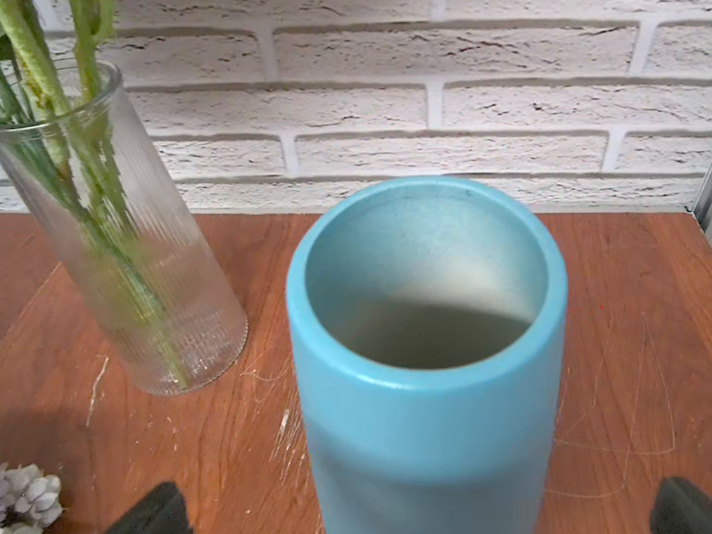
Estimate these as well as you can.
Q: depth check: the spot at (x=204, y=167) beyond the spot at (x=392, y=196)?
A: yes
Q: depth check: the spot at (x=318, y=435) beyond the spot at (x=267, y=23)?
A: no
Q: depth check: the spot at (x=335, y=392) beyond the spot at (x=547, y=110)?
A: no
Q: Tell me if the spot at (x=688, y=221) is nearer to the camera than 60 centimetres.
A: yes
